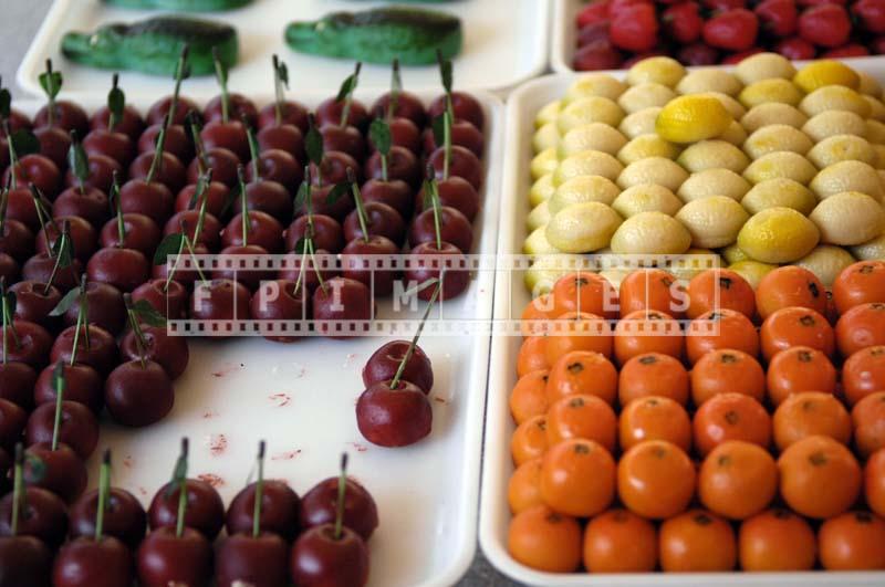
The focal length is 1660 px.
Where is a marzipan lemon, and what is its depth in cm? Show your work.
Location: (778, 236)
Edge pixels: (738, 238), (819, 233)
Size in pixels = sqrt((819 - 738)^2 + (238 - 233)^2) = 81 px
Actual size: about 2.8 cm
Depth = focal length * actual size / size in pixels = 1660 * 2.8 / 81 = 57.4 cm
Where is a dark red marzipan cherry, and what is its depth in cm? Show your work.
Location: (328, 506)
Edge pixels: (301, 500), (377, 513)
Size in pixels = sqrt((377 - 301)^2 + (513 - 500)^2) = 77 px
Actual size: about 2.4 cm
Depth = focal length * actual size / size in pixels = 1660 * 2.4 / 77 = 51.7 cm
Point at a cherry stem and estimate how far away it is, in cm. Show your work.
Location: (416, 336)
Edge pixels: (393, 388), (440, 281)
Size in pixels = sqrt((440 - 393)^2 + (388 - 281)^2) = 117 px
Actual size: about 3.9 cm
Depth = focal length * actual size / size in pixels = 1660 * 3.9 / 117 = 55.3 cm
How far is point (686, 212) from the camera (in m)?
0.603
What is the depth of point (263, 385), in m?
0.602
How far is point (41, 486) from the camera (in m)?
0.519
